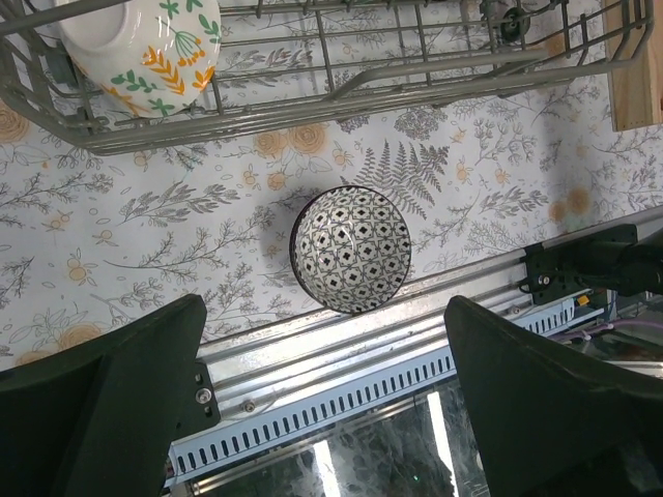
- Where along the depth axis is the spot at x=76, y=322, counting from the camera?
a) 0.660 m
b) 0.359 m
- b
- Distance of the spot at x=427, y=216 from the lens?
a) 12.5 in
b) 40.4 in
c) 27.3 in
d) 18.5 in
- d
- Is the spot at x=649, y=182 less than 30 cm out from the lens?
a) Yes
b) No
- b
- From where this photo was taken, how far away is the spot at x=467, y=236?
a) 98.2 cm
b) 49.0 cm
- b
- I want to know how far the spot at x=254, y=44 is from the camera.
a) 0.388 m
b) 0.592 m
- a
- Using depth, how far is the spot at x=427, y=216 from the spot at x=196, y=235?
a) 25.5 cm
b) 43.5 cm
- a
